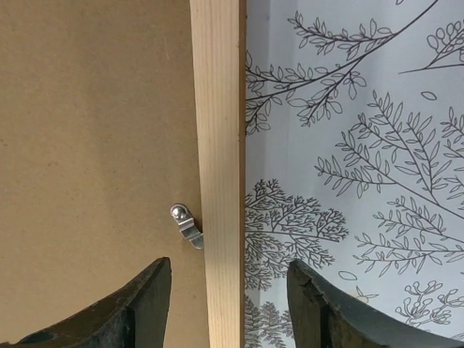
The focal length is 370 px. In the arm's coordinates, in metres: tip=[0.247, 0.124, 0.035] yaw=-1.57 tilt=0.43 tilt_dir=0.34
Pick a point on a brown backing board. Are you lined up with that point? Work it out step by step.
Brown backing board: at (67, 158)
Spot straight below the gripper: (230, 255)
Gap right in the picture ≈ -0.075 m
Gap up in the picture ≈ 0.036 m
Picture right, in the arm's axes = (cos(yaw), sin(yaw)) = (cos(-1.57), sin(-1.57)) = (0.001, -1.000)
Picture up, in the arm's axes = (-sin(yaw), cos(yaw)) = (1.000, 0.001)
Move = gap right × picture right + gap up × picture up = -0.075 × (0.001, -1.000) + 0.036 × (1.000, 0.001) = (0.036, 0.075) m
Goal = tip + move = (0.247, 0.124) + (0.036, 0.075) = (0.283, 0.199) m
Distance to move = √(0.036² + 0.075²) = 0.083 m
Lined up (within 0.02 m)? 0.083 ≥ 0.02, so no
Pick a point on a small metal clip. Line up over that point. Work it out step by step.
Small metal clip: at (179, 211)
Spot straight below the gripper: (230, 255)
Gap right in the picture ≈ -0.025 m
Gap up in the picture ≈ 0.014 m
Picture right, in the arm's axes = (cos(yaw), sin(yaw)) = (cos(-1.57), sin(-1.57)) = (0.001, -1.000)
Picture up, in the arm's axes = (-sin(yaw), cos(yaw)) = (1.000, 0.001)
Move = gap right × picture right + gap up × picture up = -0.025 × (0.001, -1.000) + 0.014 × (1.000, 0.001) = (0.014, 0.025) m
Goal = tip + move = (0.247, 0.124) + (0.014, 0.025) = (0.261, 0.149) m
Distance to move = √(0.014² + 0.025²) = 0.029 m
Lined up before moving (within 0.02 m)? 0.029 ≥ 0.02, so no
